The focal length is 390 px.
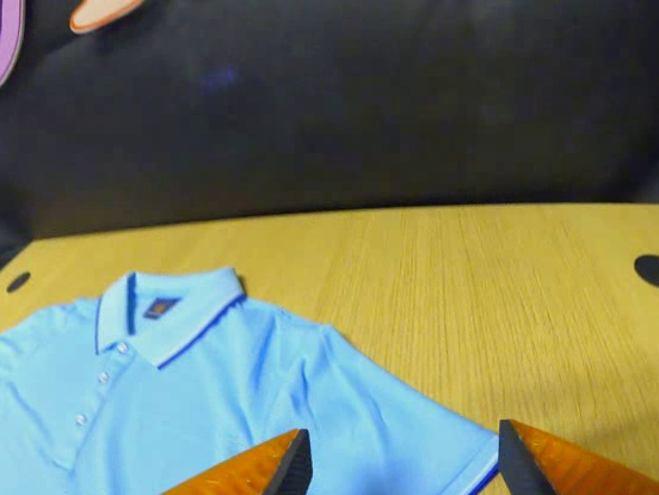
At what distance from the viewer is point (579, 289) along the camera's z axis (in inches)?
10.05

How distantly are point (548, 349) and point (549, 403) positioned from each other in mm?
48

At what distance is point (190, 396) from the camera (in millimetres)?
240

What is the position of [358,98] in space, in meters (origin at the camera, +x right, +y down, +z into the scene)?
(0.024, -0.170, 0.359)

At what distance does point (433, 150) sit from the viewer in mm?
381

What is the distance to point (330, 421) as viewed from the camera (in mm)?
210

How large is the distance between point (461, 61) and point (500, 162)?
0.436 feet

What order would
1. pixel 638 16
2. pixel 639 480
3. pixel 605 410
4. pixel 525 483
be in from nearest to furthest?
pixel 639 480, pixel 525 483, pixel 605 410, pixel 638 16

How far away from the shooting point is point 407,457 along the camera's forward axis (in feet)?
0.585

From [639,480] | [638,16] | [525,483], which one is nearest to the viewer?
[639,480]

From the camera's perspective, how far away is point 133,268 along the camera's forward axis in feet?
1.393

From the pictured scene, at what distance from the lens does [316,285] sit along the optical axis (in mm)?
329

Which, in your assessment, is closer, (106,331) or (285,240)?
(106,331)

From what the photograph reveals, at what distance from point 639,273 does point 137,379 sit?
1.429 feet

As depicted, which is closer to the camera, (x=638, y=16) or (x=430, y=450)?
(x=430, y=450)

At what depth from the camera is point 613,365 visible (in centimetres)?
18.8

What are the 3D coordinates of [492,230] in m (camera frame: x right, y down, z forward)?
(0.159, -0.021, 0.351)

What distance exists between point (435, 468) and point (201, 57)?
45.0 cm

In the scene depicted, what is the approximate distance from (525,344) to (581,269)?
0.112 m

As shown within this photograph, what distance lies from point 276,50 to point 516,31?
0.238 meters

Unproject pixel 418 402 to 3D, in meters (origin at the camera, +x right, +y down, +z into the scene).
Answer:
(0.051, 0.106, 0.208)

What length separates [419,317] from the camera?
0.271 m

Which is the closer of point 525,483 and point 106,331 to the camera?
point 525,483
